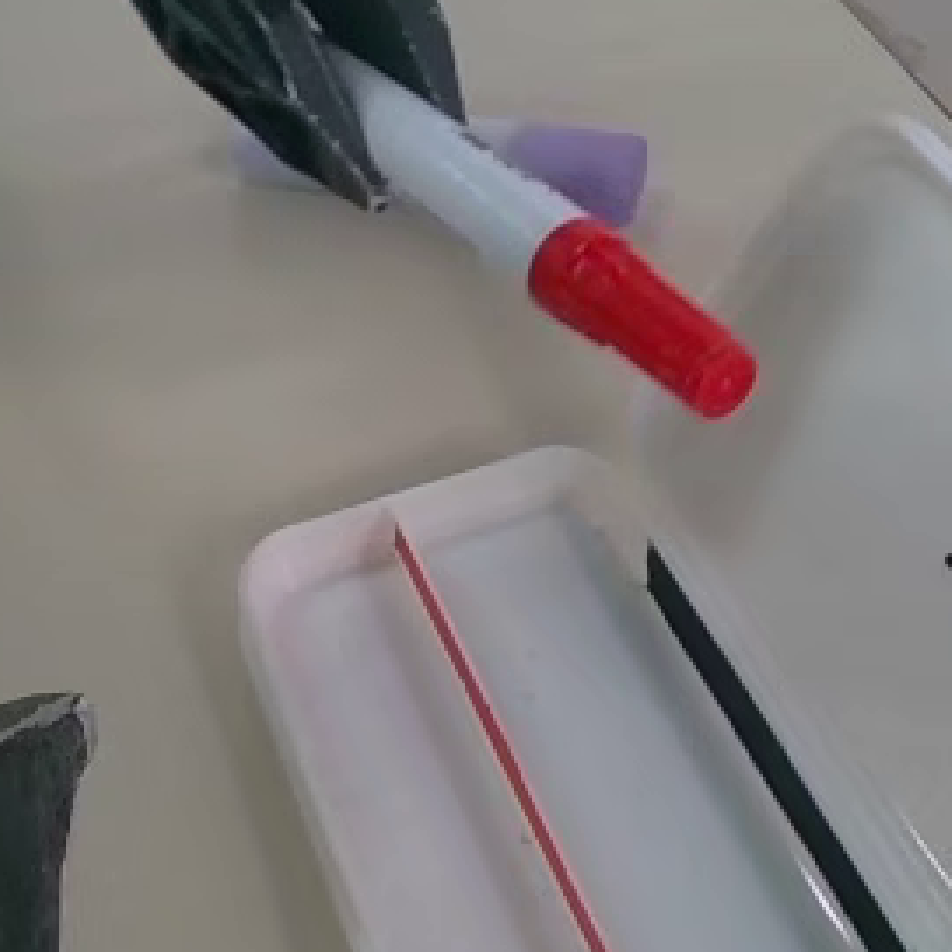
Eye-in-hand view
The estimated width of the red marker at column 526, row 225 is 1.6 centimeters.
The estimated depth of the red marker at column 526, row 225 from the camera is 24.5 centimeters.
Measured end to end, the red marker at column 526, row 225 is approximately 9.0 centimeters.
